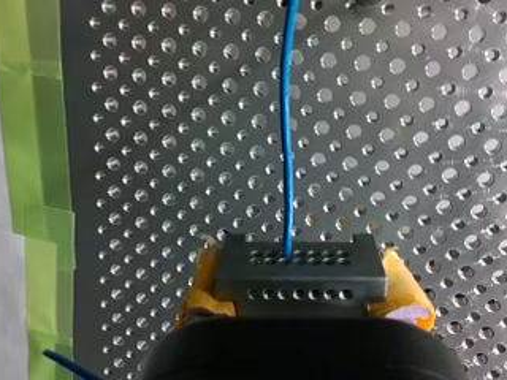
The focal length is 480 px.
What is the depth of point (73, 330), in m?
0.376
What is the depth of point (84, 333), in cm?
37.4
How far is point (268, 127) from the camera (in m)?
0.300
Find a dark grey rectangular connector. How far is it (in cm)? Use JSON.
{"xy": [324, 282], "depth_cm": 12.3}
